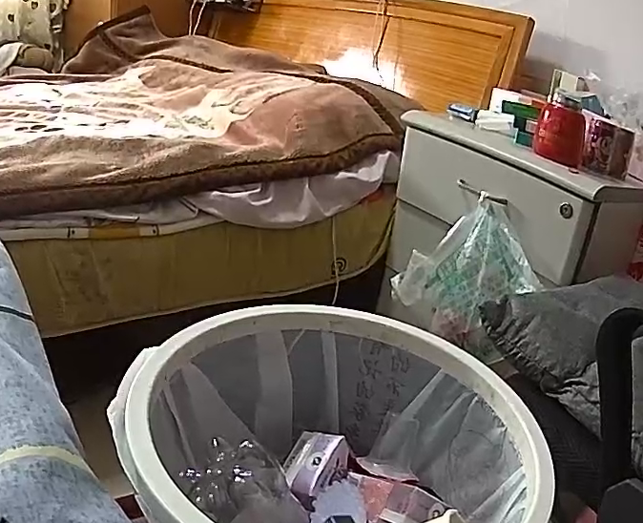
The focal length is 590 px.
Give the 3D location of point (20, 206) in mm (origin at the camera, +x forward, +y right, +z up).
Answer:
(753, -415, 90)

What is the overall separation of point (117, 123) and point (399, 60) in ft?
2.46

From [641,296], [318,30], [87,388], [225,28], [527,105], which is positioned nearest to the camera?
[641,296]

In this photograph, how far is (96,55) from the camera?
2000 millimetres

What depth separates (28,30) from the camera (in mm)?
2434

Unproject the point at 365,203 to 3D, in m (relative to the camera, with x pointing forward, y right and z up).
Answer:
(1.083, 0.084, 0.106)

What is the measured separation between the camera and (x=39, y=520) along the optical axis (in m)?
0.20

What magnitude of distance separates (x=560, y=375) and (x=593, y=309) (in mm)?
154

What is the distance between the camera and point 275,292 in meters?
1.03

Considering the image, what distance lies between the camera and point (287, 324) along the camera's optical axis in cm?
40.3

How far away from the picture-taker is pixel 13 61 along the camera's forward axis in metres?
2.26

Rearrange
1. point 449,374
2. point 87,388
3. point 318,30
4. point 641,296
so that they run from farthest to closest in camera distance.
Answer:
1. point 318,30
2. point 87,388
3. point 641,296
4. point 449,374

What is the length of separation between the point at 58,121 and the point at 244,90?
437 mm

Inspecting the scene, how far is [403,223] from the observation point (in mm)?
1080

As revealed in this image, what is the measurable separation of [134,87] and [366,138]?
937mm

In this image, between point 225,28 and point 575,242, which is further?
point 225,28

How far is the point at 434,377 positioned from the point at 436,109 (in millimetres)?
1148

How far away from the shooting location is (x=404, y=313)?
1.12 metres

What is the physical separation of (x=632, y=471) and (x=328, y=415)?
30.2cm

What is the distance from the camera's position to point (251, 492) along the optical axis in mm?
287

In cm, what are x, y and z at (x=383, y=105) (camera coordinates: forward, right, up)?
(120.7, 14.0, 32.6)

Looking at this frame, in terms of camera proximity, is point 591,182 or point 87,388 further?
point 87,388

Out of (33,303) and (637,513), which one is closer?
(637,513)
